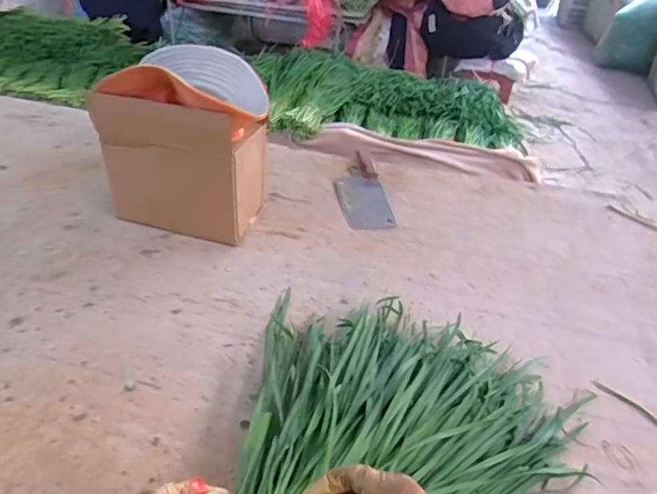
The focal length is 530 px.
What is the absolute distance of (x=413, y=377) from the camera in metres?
0.551

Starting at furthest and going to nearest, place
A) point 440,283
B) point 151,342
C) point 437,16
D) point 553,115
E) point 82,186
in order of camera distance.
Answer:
point 553,115, point 437,16, point 82,186, point 440,283, point 151,342

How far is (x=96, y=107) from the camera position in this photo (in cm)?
77.4

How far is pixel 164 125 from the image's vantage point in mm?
765

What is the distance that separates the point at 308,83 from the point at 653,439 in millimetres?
1376

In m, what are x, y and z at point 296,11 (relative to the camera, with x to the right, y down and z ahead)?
(-0.138, -1.003, 2.274)

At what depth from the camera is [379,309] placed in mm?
687

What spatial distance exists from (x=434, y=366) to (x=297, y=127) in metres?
1.163

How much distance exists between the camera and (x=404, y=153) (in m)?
1.561

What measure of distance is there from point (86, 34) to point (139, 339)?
197.2 centimetres

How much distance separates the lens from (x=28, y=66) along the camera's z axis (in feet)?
6.913

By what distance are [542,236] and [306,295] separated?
42.5 centimetres

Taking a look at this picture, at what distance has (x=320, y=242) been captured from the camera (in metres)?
0.872

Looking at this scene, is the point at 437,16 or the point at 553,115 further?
the point at 553,115

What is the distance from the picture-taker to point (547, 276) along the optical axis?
32.48 inches

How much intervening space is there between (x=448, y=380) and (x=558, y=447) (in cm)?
13.3

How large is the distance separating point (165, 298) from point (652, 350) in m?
0.658

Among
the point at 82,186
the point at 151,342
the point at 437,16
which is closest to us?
the point at 151,342

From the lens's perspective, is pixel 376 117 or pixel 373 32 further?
pixel 373 32

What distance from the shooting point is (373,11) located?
2.177m

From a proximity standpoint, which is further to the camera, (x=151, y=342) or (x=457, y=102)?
(x=457, y=102)

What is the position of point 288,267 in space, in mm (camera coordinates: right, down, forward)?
(-61, 31, 809)

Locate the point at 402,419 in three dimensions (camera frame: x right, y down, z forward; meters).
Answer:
(0.070, 0.163, 0.502)
